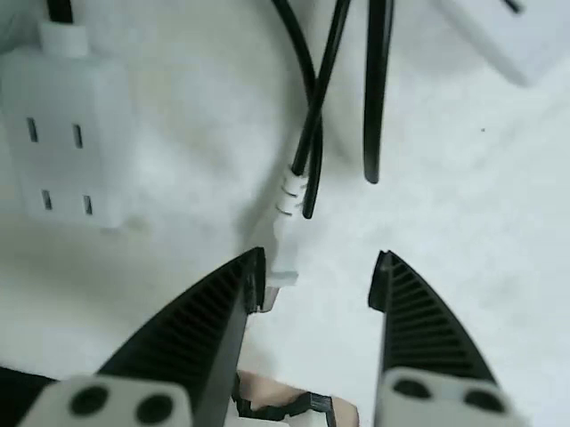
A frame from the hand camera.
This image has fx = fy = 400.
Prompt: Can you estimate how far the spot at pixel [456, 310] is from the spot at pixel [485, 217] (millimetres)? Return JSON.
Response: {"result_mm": 48}

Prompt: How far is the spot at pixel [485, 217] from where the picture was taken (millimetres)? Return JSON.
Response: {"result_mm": 142}

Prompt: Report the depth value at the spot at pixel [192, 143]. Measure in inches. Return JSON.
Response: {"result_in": 5.3}

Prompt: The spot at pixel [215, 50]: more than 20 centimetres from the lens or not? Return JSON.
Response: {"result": false}

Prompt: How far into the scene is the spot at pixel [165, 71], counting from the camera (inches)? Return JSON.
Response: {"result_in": 4.8}

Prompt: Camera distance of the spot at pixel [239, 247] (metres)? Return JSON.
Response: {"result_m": 0.158}

